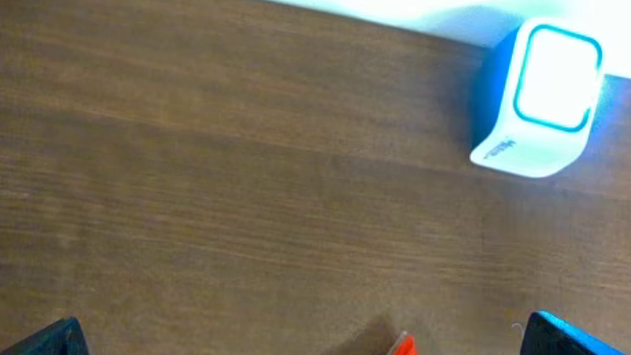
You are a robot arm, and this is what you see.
(1) Scanning this image right to left, as in Arabic, would you reach the glowing barcode scanner before or after the centre?
Solution: Before
(2) If this image were displayed mirrored, would the glowing barcode scanner show up on the right or left half?
Solution: Left
